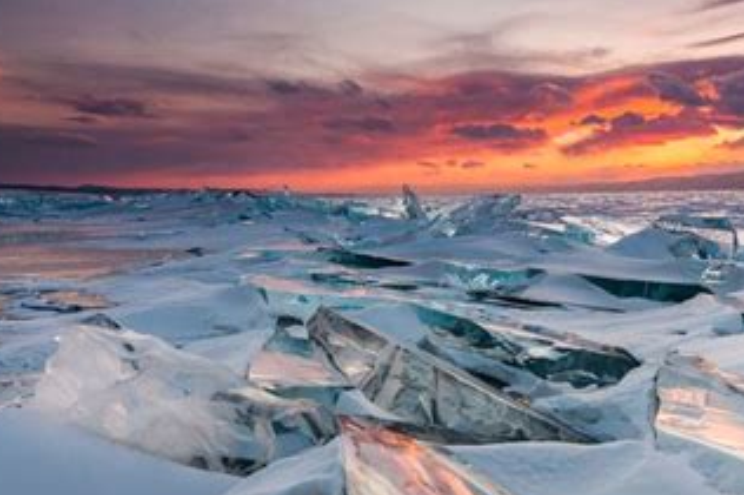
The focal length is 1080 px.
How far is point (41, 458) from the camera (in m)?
3.15
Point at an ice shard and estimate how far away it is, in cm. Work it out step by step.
Pixel: (173, 401)
Edges: (45, 368), (321, 441)
Apparent span = sqrt((321 - 45)**2 + (441 - 368)**2) = 285 px
Physical span ~ 90.0 cm
Depth = focal length * physical span / apparent span = 1080 * 90.0 / 285 = 341.1 cm
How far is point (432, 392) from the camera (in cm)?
348.9
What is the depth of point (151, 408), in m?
3.38
